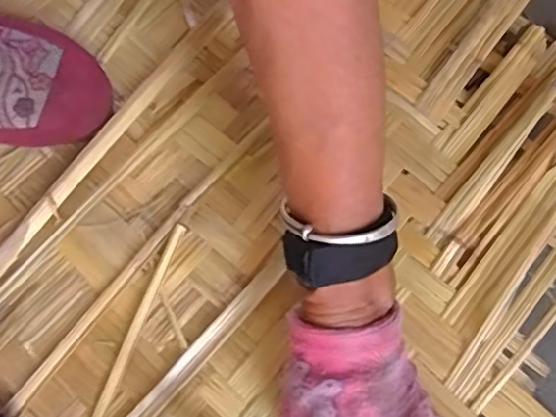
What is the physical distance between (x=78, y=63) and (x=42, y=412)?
234 millimetres

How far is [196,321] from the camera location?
16.12 inches

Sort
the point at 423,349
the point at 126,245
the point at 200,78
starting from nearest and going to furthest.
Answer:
the point at 423,349, the point at 126,245, the point at 200,78

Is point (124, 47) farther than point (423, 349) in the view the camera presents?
Yes

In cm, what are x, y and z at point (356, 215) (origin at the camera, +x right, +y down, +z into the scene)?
(3.9, 0.2, 30.3)

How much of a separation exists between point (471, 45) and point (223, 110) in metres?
0.186

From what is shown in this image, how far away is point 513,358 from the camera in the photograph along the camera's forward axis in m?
0.379

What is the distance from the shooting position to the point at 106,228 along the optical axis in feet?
1.431

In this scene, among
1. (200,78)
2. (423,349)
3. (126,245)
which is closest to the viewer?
(423,349)

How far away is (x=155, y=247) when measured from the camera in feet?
1.400

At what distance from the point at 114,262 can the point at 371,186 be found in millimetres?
203

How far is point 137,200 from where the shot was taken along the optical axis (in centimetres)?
44.6

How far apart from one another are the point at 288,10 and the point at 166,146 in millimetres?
227

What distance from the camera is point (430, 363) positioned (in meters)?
0.381

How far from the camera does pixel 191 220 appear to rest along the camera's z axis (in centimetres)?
43.2

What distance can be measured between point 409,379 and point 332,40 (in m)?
0.195

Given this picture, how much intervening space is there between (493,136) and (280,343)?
7.88 inches

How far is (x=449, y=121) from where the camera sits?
42.7cm

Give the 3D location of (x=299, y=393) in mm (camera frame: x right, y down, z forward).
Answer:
(13, 95, 334)

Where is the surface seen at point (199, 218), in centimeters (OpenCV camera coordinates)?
(-5.1, 0.5, 43.2)

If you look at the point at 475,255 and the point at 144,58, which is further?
the point at 144,58

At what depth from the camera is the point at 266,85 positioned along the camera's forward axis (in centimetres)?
28.1

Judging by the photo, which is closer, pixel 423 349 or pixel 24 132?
pixel 423 349
